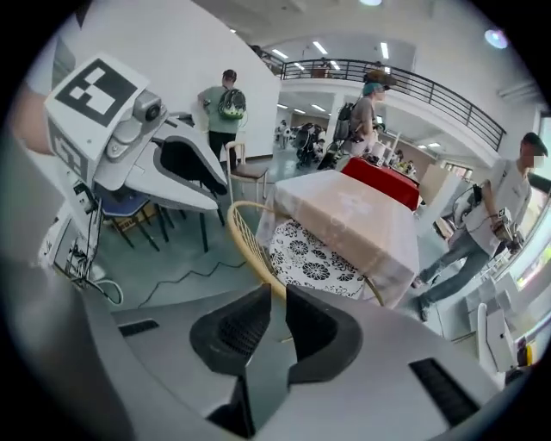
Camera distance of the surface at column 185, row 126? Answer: 115 mm
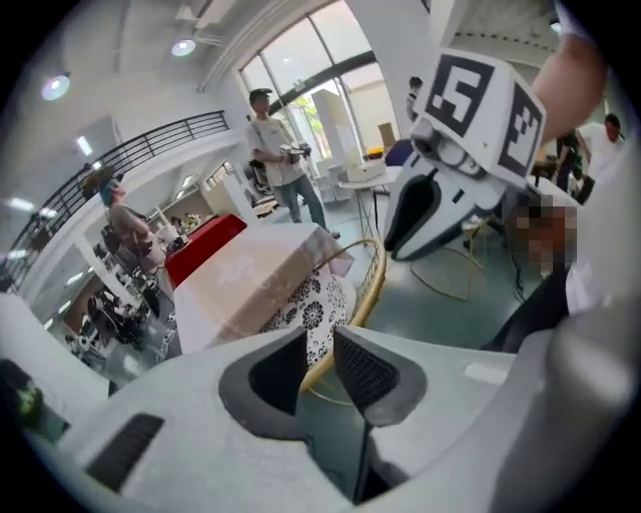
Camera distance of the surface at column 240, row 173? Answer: 4374 mm
